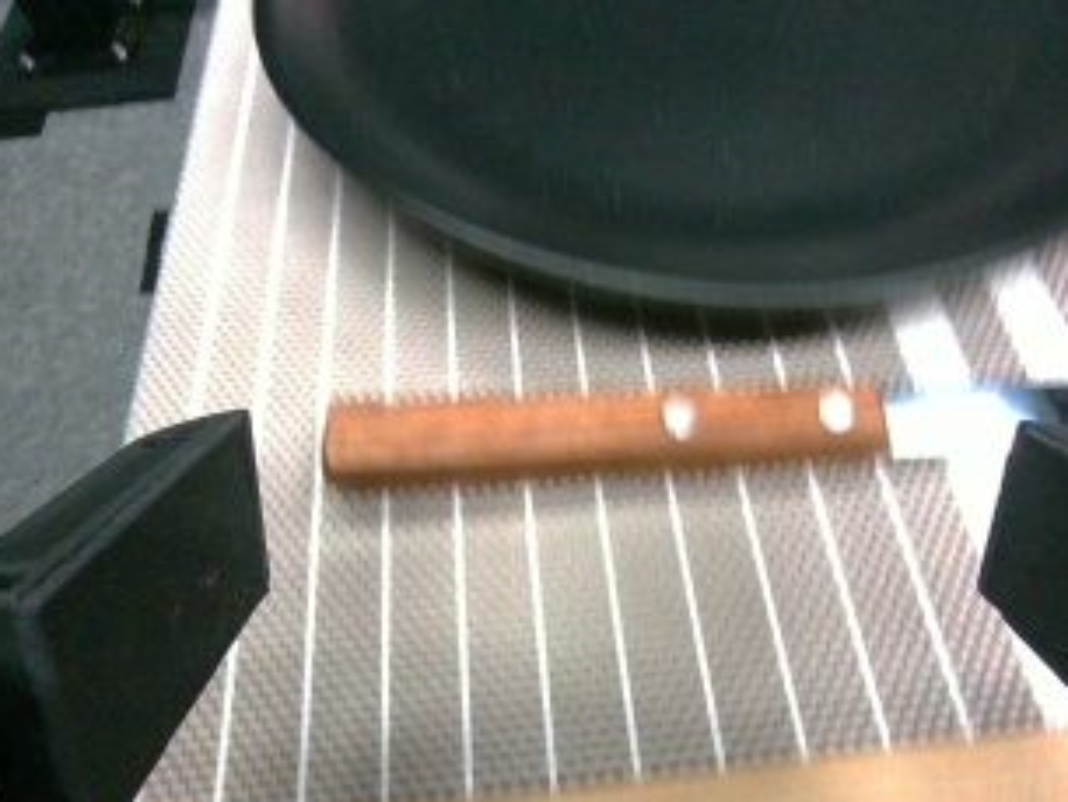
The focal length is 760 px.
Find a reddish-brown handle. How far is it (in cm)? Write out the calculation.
Pixel: (477, 439)
Edges: (326, 446), (883, 425)
Apparent span = √((883 − 326)² + (446 − 425)²) = 557 px
Actual span ≈ 9.6 cm
Distance from the camera = focal length × actual span / apparent span = 760 × 9.6 / 557 = 13.1 cm
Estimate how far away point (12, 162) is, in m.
1.082
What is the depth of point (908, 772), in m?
0.113
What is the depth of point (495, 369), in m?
0.151
